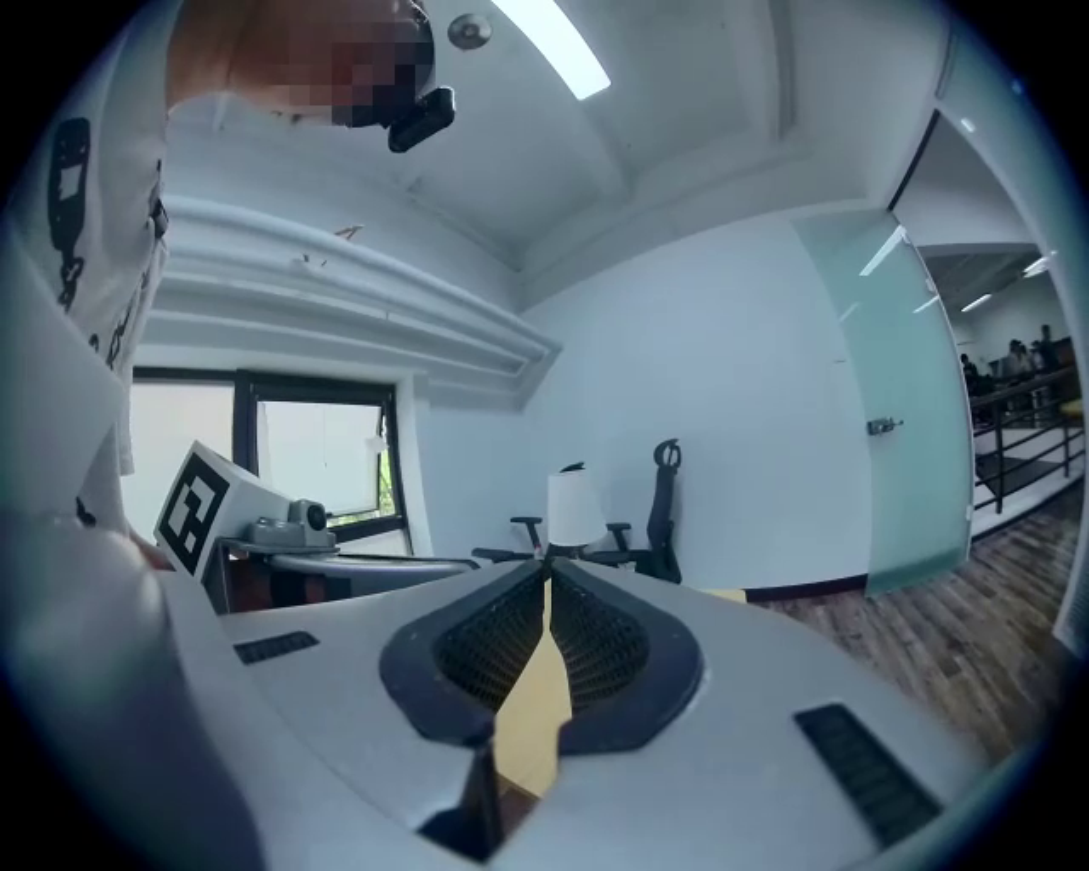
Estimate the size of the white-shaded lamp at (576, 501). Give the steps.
Real size ≈ 18.6 cm
Endpoints: (576, 470), (576, 546)
Size in the image = 546 - 470 = 76 px
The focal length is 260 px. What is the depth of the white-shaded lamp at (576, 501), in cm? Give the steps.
Distance = focal length * real size / size in the image = 260 * 18.6 / 76 = 63.6 cm
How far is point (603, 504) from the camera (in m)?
1.76
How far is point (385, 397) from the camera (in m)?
1.51
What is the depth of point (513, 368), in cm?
218.8
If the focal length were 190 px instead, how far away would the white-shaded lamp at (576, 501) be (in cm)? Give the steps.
Distance = focal length * real size / size in the image = 190 * 18.6 / 76 = 46.5 cm
